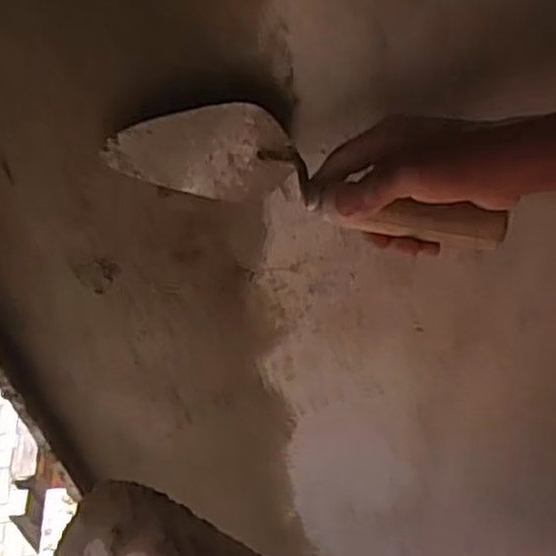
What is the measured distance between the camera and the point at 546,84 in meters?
0.530

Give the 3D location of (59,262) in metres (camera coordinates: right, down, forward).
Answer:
(-0.189, -0.013, 0.632)

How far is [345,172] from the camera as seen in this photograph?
0.505 meters

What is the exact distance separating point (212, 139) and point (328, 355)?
0.298m

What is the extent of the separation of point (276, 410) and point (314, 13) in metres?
0.468

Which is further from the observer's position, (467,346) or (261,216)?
(467,346)

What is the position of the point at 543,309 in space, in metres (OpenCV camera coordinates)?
(0.254, 0.031, 0.711)

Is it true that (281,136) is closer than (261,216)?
Yes

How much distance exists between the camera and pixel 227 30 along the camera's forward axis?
49.1 centimetres

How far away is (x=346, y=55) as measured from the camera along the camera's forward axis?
50.2 cm

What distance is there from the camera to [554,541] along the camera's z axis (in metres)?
1.079

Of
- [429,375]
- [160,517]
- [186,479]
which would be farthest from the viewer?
[186,479]

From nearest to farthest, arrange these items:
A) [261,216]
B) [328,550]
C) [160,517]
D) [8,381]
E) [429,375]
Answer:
[160,517], [261,216], [8,381], [429,375], [328,550]

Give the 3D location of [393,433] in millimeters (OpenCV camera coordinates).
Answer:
(137, 186, 867)

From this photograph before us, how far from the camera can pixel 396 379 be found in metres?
0.779

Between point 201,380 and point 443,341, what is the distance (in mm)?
253

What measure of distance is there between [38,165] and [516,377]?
535mm

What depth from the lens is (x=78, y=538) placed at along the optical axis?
0.496 meters

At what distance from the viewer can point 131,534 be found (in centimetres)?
48.8

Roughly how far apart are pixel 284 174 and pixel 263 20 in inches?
4.25

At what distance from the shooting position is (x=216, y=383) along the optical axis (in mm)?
779

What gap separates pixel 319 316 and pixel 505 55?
11.24 inches
